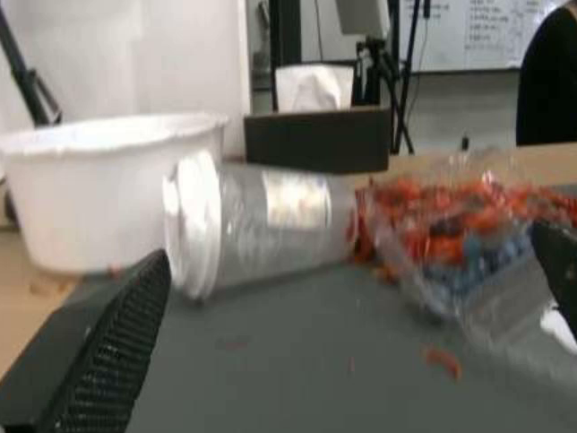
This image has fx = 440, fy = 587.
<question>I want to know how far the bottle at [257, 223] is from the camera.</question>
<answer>32.4 cm</answer>
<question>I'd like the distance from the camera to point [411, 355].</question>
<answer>26.9 cm</answer>
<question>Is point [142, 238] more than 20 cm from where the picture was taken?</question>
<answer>Yes</answer>
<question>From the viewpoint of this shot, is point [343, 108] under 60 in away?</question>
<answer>Yes</answer>
